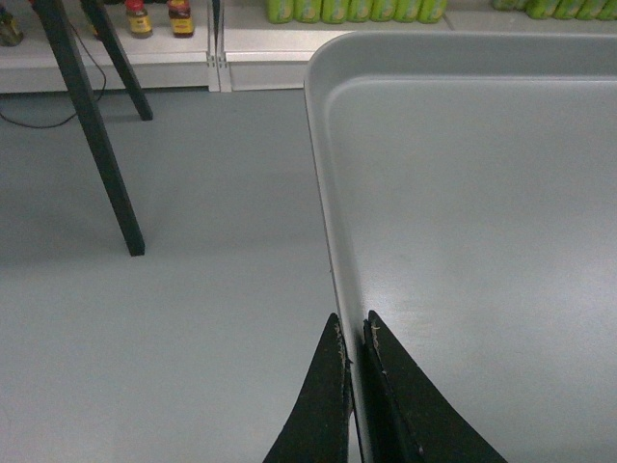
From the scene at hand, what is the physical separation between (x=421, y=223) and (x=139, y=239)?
1.041m

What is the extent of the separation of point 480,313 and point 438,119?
8.3 centimetres

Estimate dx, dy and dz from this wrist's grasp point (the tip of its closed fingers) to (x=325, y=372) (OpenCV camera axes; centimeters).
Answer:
(-0.7, 0.3, -2.5)

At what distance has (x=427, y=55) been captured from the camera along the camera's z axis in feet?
0.516

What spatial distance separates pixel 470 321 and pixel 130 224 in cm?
102.7

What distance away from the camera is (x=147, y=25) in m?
1.300

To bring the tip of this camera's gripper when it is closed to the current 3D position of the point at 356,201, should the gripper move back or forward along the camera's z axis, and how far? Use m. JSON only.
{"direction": "forward", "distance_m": 0.026}

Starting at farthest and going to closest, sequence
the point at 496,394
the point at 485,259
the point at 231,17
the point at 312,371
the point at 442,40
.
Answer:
the point at 231,17
the point at 442,40
the point at 485,259
the point at 496,394
the point at 312,371

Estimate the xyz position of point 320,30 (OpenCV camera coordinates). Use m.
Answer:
(0.018, -0.780, 1.441)

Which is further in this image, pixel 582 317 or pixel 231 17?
pixel 231 17

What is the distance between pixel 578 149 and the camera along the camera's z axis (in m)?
0.153

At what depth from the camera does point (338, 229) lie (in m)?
0.112

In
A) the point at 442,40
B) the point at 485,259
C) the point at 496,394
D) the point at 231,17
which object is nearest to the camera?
the point at 496,394

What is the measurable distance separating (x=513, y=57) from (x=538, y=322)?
0.119 m

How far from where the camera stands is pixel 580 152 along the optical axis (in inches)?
5.97

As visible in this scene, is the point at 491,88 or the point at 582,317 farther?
the point at 491,88

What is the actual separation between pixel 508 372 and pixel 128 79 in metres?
1.325

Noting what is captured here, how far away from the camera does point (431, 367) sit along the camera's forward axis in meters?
0.100

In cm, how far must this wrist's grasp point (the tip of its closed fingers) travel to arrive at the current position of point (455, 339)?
3.0

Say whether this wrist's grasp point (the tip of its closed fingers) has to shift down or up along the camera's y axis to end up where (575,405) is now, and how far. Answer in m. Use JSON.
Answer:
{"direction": "down", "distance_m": 0.020}

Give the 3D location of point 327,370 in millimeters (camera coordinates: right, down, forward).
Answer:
(2, 26, 76)

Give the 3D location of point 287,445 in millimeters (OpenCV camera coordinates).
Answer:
(-4, 33, 61)

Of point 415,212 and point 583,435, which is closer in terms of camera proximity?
point 583,435

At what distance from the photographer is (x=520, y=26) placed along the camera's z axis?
1539 millimetres

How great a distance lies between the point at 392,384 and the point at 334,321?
0.067 feet

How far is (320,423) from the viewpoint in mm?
65

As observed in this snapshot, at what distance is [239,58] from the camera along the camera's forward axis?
133.7 cm
